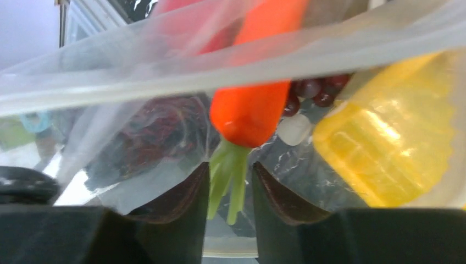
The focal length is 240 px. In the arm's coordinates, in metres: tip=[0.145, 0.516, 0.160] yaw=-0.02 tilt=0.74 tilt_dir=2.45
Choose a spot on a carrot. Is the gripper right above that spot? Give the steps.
Carrot: at (247, 107)
Spot straight below the gripper: (300, 105)
Offset right in the picture ≈ 0.013 m, ignoring height (the point only appears left of the landing spot because of the viewpoint)
Offset up in the picture ≈ 0.036 m
Picture right, in the arm's axes = (cos(yaw), sin(yaw)) = (cos(-0.02), sin(-0.02)) = (1.000, -0.020)
Picture up, in the arm's axes = (-sin(yaw), cos(yaw)) = (0.020, 1.000)
Move = offset right × picture right + offset up × picture up = 0.013 × (1.000, -0.020) + 0.036 × (0.020, 1.000) = (0.014, 0.036) m
New position = tip + move = (0.145, 0.516) + (0.014, 0.036) = (0.159, 0.552) m
Length of the move = √(0.014² + 0.036²) = 0.039 m
Lined up (within 0.02 m)? 0.039 ≥ 0.02, so no
